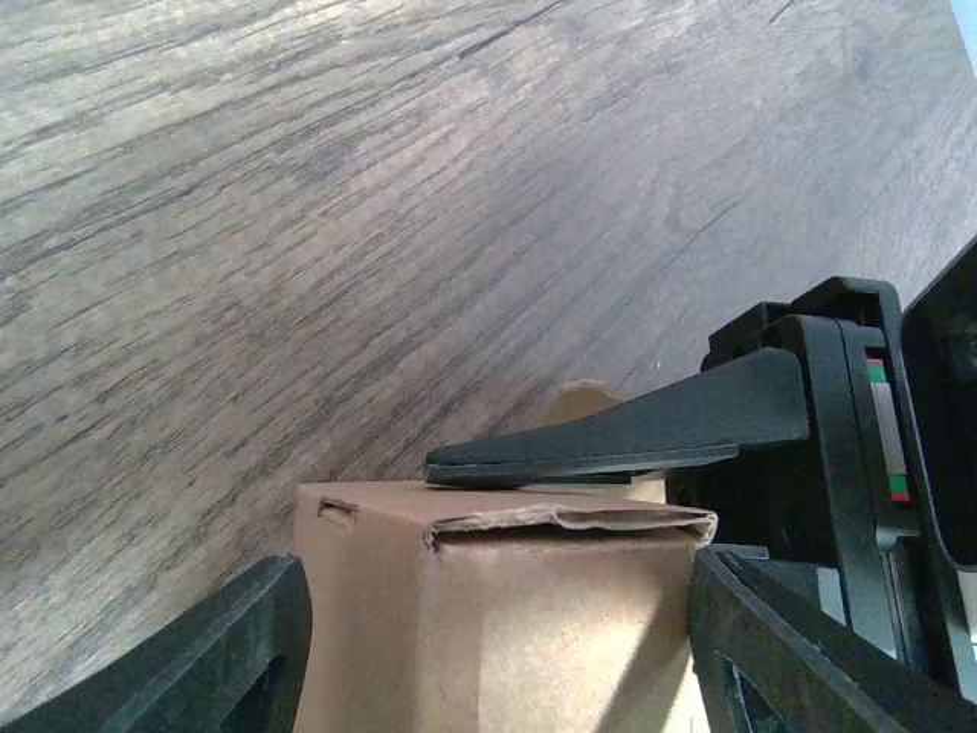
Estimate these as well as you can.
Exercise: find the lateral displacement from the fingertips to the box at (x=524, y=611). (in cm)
Right by 0.4 cm.

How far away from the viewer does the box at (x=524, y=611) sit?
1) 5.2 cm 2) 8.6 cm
2

